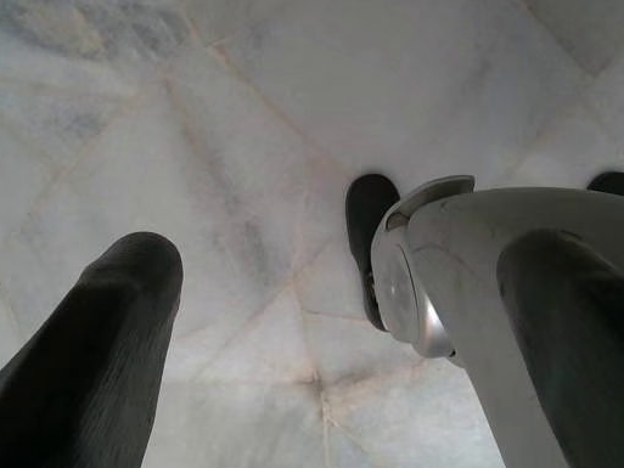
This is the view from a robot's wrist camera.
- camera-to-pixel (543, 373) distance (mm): 87
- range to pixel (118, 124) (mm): 583
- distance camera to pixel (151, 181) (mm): 592
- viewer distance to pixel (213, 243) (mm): 601
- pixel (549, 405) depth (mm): 87
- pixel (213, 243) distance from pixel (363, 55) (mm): 282
